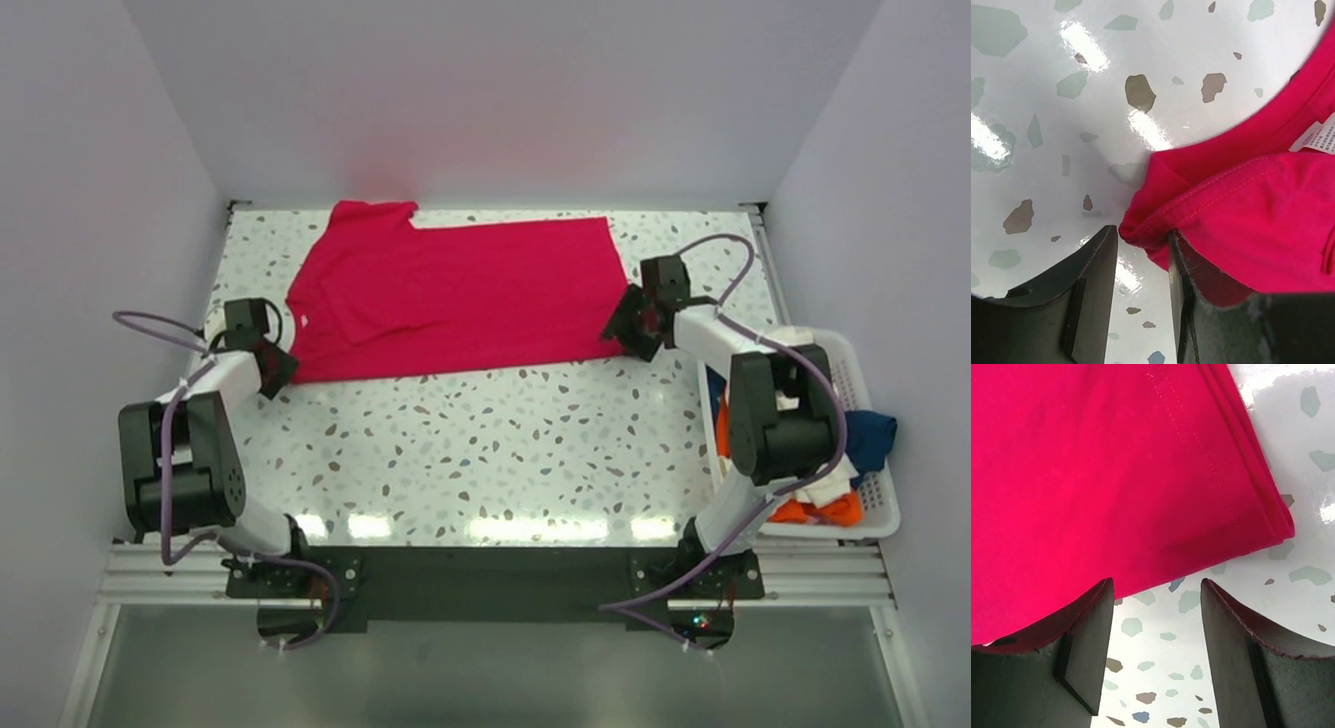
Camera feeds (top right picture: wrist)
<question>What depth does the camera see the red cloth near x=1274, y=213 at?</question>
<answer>17.7 centimetres</answer>
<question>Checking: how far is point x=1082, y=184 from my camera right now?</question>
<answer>15.2 centimetres</answer>
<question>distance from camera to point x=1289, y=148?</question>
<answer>17.0 centimetres</answer>
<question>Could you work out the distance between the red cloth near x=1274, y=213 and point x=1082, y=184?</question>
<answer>11.4 centimetres</answer>
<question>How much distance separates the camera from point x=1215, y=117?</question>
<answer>15.9 centimetres</answer>
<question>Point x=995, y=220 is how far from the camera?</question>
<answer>14.6 centimetres</answer>
